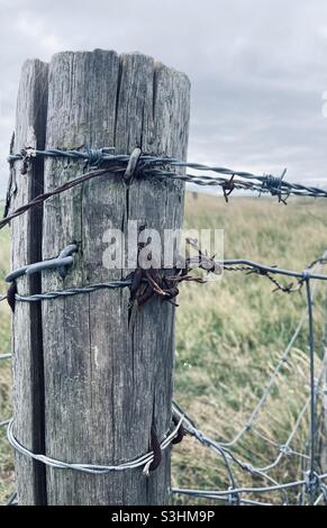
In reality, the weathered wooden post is 13.0 cm wide.
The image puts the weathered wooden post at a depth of 69.5 cm.
